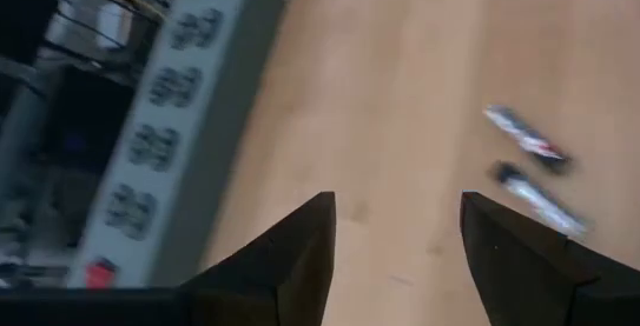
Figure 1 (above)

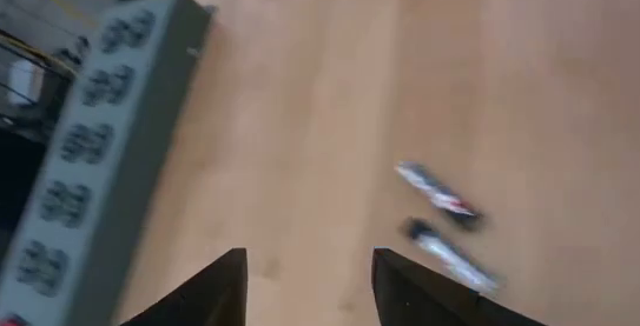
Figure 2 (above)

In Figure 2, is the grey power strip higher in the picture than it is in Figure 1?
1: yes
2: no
2
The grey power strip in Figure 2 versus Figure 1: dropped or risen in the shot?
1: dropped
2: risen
1
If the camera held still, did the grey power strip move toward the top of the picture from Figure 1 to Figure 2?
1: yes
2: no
2
